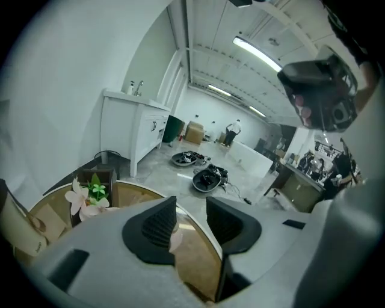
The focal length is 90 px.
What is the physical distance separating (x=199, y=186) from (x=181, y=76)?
149.81 inches

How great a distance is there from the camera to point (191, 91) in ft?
15.36

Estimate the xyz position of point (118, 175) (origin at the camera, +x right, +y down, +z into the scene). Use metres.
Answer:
(-0.753, 0.242, 0.752)

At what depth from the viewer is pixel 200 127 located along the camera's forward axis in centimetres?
334.1

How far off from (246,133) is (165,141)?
5429 millimetres

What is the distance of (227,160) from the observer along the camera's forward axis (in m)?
2.65

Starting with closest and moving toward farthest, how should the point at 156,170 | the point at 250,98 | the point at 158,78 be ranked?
the point at 156,170
the point at 158,78
the point at 250,98

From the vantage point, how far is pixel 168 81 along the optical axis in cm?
202.1

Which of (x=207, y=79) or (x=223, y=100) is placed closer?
(x=207, y=79)

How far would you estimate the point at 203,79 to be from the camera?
3.57 metres

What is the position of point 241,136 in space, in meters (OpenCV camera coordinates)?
(3.231, -1.015, 5.531)

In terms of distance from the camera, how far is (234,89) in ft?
11.73

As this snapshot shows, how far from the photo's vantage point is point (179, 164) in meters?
1.38

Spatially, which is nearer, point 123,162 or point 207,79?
point 123,162

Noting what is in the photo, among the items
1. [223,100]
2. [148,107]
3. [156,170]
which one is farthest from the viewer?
[223,100]

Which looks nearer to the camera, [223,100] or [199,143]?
[199,143]

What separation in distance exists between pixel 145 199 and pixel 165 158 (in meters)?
1.26

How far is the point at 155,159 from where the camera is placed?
136.6 centimetres

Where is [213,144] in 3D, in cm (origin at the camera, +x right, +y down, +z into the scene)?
(104.2, -39.9, 436.7)

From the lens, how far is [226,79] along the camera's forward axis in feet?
10.35

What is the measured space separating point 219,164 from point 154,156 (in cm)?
145.2

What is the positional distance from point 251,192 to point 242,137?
5.02 meters

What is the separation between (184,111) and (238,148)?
12.072ft
